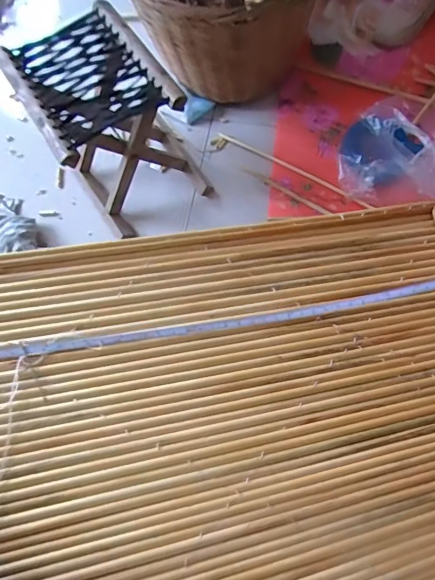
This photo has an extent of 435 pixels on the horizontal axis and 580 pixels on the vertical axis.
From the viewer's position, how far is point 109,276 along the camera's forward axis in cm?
33.9

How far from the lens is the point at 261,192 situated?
3.034ft

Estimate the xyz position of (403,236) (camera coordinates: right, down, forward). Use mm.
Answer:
(167, -46, 354)

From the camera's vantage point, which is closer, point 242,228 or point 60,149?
point 242,228

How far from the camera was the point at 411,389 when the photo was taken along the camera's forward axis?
0.30m

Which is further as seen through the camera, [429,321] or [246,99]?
[246,99]

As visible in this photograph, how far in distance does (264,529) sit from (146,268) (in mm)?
213

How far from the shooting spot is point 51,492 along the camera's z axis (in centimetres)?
26.7

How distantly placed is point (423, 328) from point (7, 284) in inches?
12.89

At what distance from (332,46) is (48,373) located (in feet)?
3.53

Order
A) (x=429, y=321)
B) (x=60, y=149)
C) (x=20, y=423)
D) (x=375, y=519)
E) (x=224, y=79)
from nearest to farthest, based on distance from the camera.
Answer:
1. (x=375, y=519)
2. (x=20, y=423)
3. (x=429, y=321)
4. (x=60, y=149)
5. (x=224, y=79)

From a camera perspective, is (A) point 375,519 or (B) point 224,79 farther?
(B) point 224,79

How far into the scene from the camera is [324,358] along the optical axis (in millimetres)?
309

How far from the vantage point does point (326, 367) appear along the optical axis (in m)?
0.31

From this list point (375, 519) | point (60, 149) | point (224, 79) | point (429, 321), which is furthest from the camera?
point (224, 79)

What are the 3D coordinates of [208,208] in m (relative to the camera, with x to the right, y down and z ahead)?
(-0.010, -0.170, 0.954)

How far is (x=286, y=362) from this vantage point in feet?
1.01

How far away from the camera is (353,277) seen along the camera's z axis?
13.33 inches

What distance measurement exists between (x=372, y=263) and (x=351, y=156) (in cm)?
57.7

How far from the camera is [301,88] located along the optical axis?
3.328ft

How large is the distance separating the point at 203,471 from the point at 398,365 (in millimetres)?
171

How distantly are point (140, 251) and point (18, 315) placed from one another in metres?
0.10

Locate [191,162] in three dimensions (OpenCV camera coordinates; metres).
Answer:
(-0.047, -0.269, 0.965)
